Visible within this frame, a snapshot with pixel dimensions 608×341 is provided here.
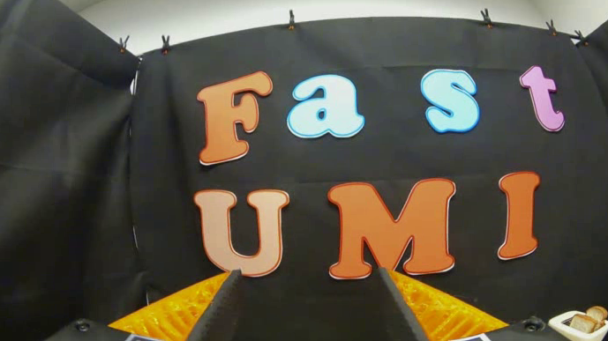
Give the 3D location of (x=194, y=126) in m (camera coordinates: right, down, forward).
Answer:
(-0.417, -0.187, 1.005)

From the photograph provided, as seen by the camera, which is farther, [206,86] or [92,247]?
[206,86]

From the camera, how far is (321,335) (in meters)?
0.776

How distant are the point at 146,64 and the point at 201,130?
533mm

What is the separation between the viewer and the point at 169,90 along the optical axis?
1.049 meters

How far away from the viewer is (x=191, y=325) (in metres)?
0.094

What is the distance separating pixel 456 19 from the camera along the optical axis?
82.0cm

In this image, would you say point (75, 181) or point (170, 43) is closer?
point (75, 181)

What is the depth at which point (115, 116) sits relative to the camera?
0.932 metres

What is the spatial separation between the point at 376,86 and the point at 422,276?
0.690m

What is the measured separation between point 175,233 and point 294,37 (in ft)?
3.192

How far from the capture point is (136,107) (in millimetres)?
1045

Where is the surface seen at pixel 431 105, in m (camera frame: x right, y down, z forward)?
(0.403, -0.230, 0.801)

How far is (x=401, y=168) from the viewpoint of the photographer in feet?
2.624

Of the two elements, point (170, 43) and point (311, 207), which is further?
point (170, 43)

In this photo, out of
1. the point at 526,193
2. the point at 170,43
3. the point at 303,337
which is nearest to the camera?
the point at 526,193

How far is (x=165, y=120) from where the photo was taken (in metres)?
1.028

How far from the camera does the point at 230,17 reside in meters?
1.137

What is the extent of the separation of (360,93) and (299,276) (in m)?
0.691

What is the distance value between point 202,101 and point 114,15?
1430 mm

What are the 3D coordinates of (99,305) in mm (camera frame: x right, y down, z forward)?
(-704, 539, 675)

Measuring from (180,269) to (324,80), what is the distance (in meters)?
0.960

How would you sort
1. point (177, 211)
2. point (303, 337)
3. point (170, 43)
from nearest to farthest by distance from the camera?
point (303, 337) < point (177, 211) < point (170, 43)
